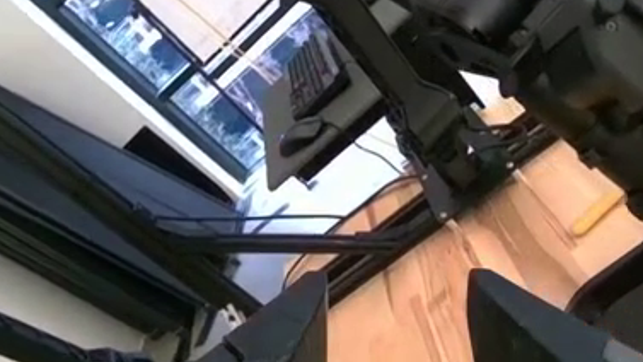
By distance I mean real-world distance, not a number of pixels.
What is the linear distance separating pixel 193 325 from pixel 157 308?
230 mm

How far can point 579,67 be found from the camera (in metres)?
0.281

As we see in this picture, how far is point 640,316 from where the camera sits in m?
0.458

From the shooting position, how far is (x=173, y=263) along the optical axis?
0.748m

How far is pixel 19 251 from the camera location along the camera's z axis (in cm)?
292.0

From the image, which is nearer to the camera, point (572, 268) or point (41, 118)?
point (572, 268)

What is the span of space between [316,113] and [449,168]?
0.514 meters

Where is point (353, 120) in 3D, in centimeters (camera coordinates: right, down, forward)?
(6.5, -11.7, 107.3)

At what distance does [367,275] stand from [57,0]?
3.396 m

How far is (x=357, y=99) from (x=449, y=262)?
0.506 m

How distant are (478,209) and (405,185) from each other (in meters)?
0.174

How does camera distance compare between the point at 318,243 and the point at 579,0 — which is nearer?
the point at 579,0

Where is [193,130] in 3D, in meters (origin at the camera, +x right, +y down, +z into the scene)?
(-0.846, -0.334, 3.748)

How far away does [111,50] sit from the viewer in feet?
11.793

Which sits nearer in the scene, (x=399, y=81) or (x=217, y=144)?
(x=399, y=81)

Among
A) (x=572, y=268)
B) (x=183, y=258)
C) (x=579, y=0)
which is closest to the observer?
(x=579, y=0)

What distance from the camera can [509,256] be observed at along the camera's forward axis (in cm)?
61.9

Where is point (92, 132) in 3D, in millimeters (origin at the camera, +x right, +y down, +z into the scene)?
(-1473, -312, 3659)

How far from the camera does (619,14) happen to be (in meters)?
0.265

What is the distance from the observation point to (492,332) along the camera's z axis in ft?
0.291

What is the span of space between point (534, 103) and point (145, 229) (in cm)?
53.3

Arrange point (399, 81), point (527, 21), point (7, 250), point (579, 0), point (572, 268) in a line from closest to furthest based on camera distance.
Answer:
point (579, 0) < point (527, 21) < point (572, 268) < point (399, 81) < point (7, 250)

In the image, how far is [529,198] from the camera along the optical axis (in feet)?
2.154
